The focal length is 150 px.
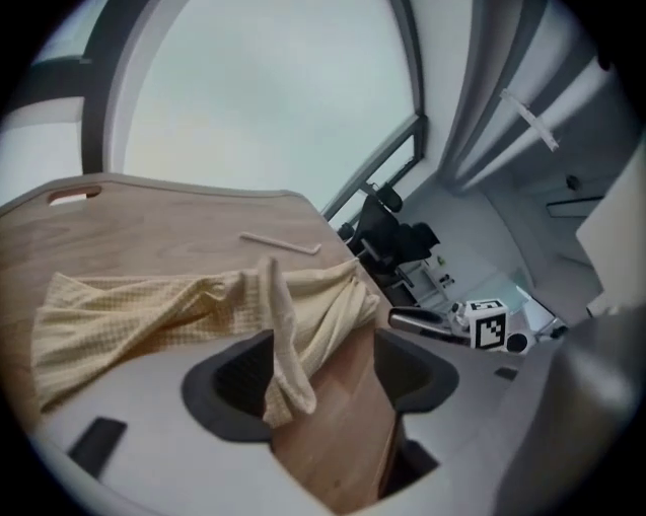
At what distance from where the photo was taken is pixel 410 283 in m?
1.164

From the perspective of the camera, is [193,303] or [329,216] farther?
[329,216]

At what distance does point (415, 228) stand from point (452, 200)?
77.07 inches

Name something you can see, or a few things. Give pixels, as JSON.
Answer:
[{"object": "pants", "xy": [284, 333]}]

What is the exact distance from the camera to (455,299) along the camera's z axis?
244.5 centimetres

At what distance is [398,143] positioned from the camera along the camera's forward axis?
111.2cm

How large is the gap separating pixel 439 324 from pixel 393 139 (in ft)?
5.024

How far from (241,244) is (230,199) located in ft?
0.462

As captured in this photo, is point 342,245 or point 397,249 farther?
point 397,249

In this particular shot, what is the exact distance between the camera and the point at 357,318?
295 millimetres

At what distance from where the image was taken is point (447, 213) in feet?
7.749

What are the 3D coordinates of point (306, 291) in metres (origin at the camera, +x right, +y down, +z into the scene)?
(-0.030, 0.063, 0.280)

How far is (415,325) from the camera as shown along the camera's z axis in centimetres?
20.3

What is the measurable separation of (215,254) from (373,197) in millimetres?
1287

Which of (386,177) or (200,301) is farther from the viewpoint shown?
(386,177)

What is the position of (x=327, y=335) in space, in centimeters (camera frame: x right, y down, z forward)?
(0.6, 12.6, 23.3)

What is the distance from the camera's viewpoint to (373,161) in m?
1.228

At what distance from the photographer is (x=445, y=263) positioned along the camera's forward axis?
2.514 metres
